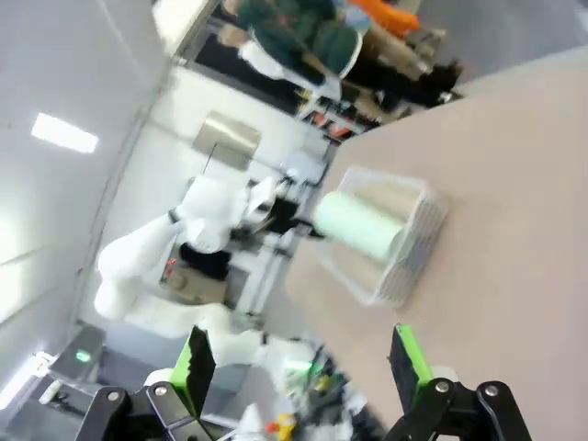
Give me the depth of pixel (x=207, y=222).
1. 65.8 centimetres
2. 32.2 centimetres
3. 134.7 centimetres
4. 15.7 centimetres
1.
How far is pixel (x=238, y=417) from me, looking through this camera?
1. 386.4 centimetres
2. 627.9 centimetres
1.
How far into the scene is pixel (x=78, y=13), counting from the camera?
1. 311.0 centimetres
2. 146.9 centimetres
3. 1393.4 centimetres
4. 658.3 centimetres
2.
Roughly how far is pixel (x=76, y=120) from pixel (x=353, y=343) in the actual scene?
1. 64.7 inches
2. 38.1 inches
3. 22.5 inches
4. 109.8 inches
4.
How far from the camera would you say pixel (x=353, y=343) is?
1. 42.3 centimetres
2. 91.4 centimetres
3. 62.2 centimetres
3.
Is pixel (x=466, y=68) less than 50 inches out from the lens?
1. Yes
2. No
2.
